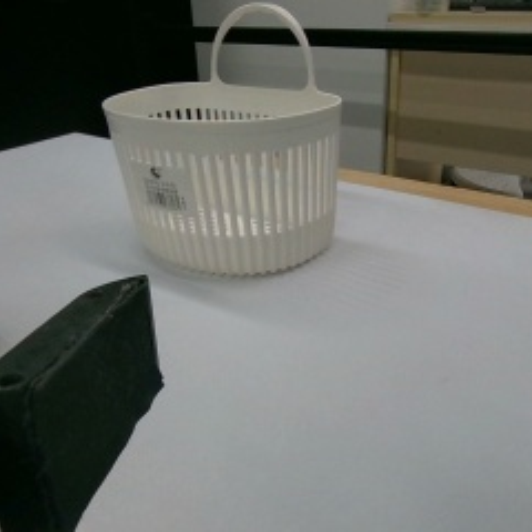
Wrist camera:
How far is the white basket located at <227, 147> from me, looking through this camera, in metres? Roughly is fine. 0.26 m
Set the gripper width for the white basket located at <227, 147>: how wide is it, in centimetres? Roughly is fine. 14 cm
